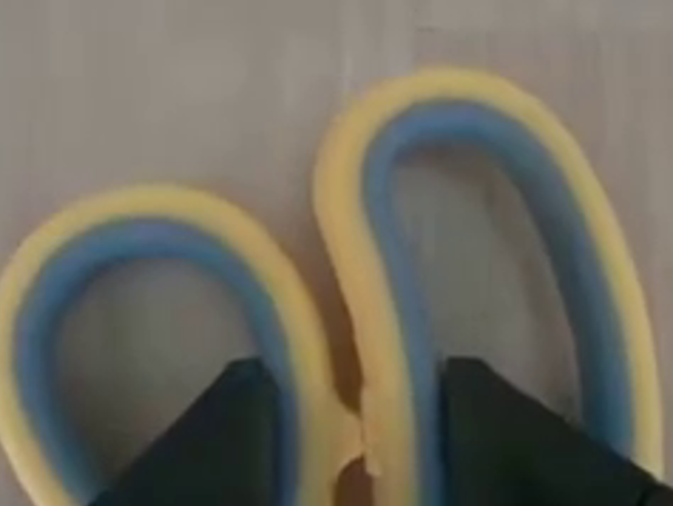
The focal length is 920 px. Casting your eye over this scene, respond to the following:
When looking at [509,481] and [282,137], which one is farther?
[282,137]

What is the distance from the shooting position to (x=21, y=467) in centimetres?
9.4

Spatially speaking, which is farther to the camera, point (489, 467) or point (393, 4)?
point (393, 4)

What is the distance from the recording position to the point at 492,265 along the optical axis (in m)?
0.11

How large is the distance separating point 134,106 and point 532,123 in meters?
0.04

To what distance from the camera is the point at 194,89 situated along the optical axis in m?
0.10

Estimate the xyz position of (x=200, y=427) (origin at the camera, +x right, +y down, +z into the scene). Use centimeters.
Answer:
(-1.3, 1.7, 8.7)

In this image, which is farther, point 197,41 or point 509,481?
point 197,41

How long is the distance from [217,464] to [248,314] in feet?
0.08

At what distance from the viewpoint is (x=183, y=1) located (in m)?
0.10

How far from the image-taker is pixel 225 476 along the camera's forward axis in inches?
3.07

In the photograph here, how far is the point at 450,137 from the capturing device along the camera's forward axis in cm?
10.0

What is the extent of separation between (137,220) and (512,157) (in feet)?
0.13

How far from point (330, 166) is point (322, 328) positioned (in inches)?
0.69

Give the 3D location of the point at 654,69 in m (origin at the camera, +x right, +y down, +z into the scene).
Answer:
(0.036, -0.021, 0.108)

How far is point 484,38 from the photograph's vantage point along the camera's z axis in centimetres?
10.6

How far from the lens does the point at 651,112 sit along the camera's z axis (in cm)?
10.8

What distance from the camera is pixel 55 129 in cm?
9.9

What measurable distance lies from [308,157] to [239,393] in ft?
0.09

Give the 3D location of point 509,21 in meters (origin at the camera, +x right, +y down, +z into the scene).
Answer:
(0.019, -0.026, 0.107)

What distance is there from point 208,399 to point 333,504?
0.02 m
